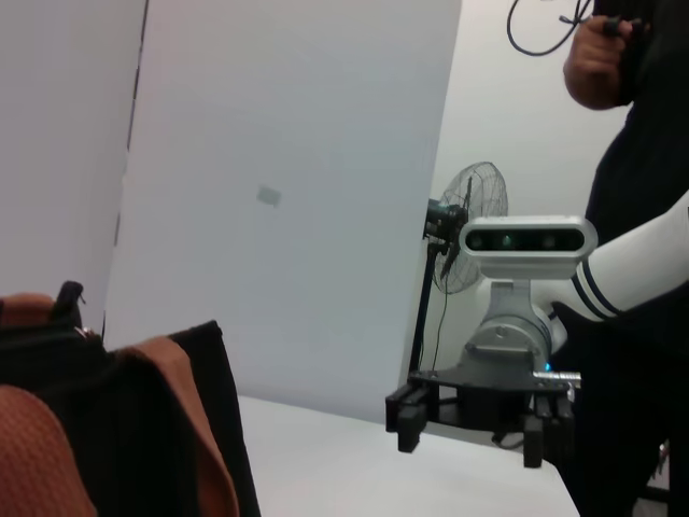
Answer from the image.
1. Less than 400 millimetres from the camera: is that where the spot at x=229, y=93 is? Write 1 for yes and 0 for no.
0
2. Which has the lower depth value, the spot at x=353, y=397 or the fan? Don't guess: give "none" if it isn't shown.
The spot at x=353, y=397.
